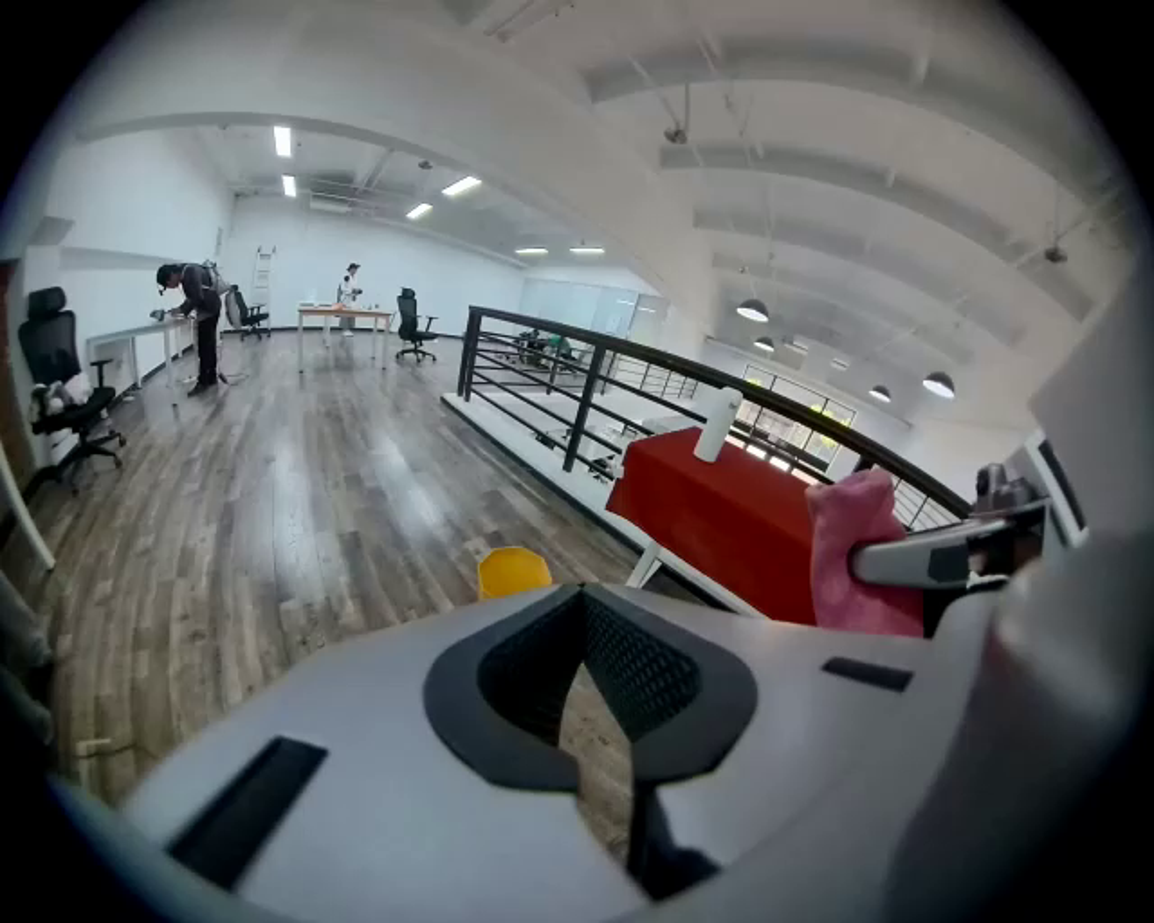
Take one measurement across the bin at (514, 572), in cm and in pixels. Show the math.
True size: about 23.1 cm
Edge pixels: (477, 578), (546, 561)
Apparent size = sqrt((546 - 477)^2 + (578 - 561)^2) = 71 px
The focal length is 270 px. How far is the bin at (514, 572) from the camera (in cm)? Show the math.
Distance from the camera = focal length * true size / apparent size = 270 * 23.1 / 71 = 87.8 cm
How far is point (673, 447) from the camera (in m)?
0.730
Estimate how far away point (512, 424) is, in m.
2.361
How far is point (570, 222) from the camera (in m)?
2.497
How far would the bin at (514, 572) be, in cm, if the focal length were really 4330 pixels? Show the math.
Distance from the camera = focal length * true size / apparent size = 4330 * 23.1 / 71 = 1408.8 cm
